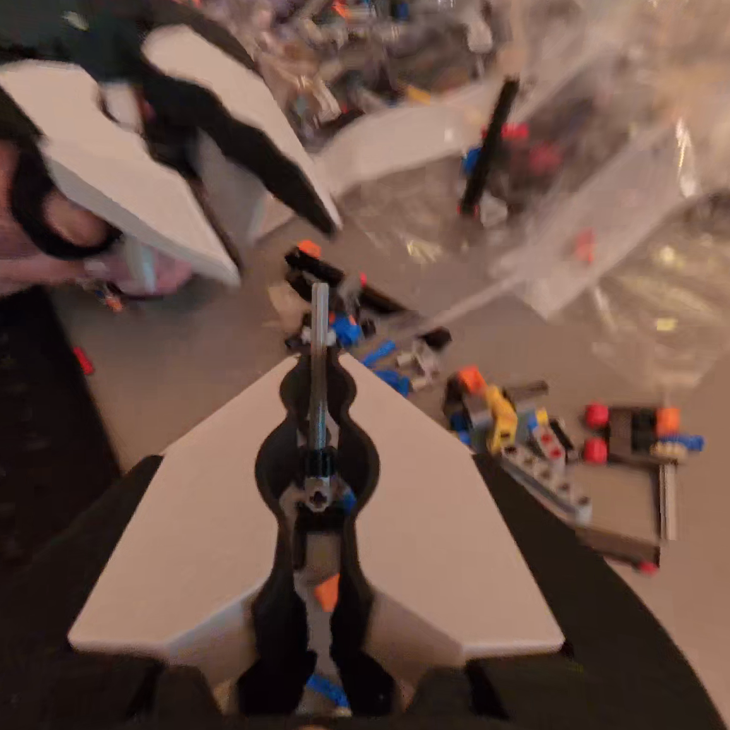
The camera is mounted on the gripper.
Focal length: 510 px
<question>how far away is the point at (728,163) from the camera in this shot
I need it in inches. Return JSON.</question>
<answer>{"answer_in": 10.8}</answer>
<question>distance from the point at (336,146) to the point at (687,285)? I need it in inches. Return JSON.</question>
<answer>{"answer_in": 7.6}</answer>
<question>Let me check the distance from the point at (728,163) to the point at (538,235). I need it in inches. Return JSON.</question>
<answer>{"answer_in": 3.6}</answer>
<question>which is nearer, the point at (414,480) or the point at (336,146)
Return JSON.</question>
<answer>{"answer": "point at (414,480)"}</answer>
